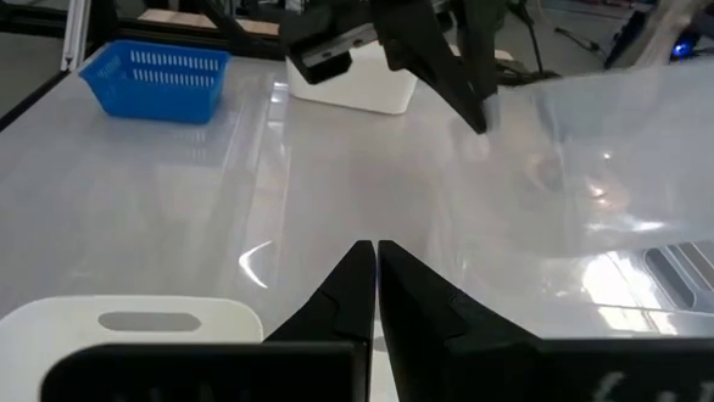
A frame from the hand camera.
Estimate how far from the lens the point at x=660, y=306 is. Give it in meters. roughly 0.375 meters
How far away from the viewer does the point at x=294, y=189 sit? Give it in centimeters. roughly 43.1 centimeters
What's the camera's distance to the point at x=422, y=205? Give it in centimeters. roughly 44.2 centimeters
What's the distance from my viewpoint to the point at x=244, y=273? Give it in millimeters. roughly 341 millimeters
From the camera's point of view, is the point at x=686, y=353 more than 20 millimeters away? yes
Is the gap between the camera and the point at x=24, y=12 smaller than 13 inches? no
